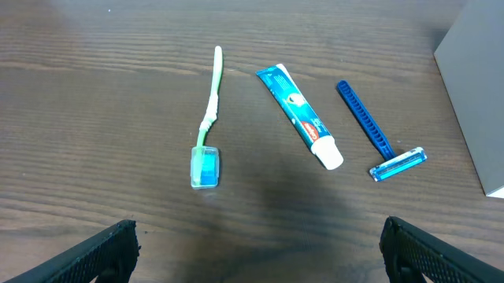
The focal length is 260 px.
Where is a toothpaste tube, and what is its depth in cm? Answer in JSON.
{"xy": [317, 137], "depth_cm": 22.1}
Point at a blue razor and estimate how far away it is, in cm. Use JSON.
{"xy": [399, 163], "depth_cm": 21.4}
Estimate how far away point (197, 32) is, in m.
0.349
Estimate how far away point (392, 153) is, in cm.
22.6
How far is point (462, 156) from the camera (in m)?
0.230
